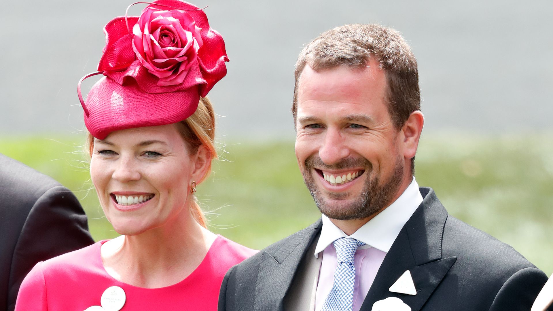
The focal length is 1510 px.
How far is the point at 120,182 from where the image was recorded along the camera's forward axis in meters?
7.09

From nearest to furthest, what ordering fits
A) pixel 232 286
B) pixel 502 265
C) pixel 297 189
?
1. pixel 502 265
2. pixel 232 286
3. pixel 297 189

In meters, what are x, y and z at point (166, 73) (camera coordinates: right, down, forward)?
(-0.52, -0.38, 7.10)

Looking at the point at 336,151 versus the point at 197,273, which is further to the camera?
the point at 197,273

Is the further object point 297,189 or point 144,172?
point 297,189

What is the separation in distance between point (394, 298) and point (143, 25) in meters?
2.18

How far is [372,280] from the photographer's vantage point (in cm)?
607

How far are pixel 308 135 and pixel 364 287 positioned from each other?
65 centimetres

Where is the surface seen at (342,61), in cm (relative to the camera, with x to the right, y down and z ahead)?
(26, -37, 602)

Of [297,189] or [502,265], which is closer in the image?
[502,265]

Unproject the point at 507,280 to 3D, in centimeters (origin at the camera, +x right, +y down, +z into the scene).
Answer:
(82, 45, 539)

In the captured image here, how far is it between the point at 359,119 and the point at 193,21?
1761 mm

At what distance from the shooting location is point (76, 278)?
24.3 ft

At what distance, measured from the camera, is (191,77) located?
721 centimetres

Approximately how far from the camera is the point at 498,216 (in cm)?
1614

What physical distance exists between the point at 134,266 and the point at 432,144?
11.4 meters

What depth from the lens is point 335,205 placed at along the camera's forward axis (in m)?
6.11

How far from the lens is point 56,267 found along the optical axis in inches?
292

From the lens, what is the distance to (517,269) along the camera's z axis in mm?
5437

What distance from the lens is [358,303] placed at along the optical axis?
5.99 m

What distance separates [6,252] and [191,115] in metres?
1.14

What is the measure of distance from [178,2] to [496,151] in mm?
11304

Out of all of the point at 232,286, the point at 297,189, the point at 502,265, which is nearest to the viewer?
the point at 502,265
